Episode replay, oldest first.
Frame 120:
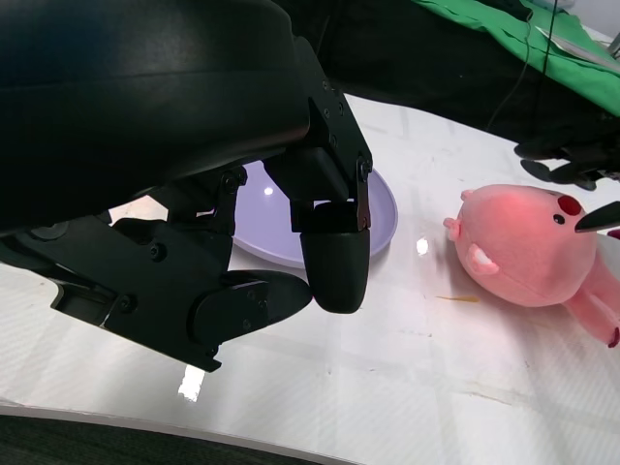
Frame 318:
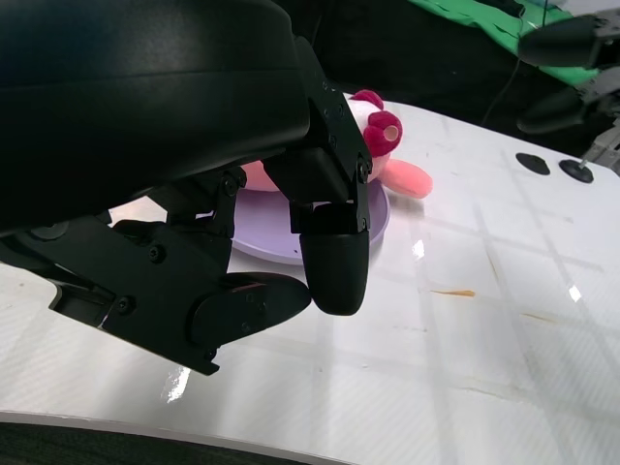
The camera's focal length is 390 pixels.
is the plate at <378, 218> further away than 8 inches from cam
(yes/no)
Yes

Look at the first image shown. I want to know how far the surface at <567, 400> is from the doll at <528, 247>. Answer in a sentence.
The distance of the surface at <567, 400> from the doll at <528, 247> is about 4.9 inches.

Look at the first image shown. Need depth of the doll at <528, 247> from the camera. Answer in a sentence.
The depth at the doll at <528, 247> is 11.9 inches.

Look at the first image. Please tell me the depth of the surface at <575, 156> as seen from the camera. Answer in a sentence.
The estimated depth of the surface at <575, 156> from the camera is 12.0 inches.

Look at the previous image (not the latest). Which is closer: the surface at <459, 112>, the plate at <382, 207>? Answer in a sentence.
Between the surface at <459, 112> and the plate at <382, 207>, the lens is nearest to the plate at <382, 207>.

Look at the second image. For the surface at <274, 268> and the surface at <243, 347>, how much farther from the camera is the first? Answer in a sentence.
Subtracting the depth of the surface at <243, 347> from that of the surface at <274, 268> gives 1.7 inches.

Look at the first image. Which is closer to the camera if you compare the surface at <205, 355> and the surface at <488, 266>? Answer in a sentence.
Between the surface at <488, 266> and the surface at <205, 355>, the nearer to the camera turns out to be the surface at <205, 355>.

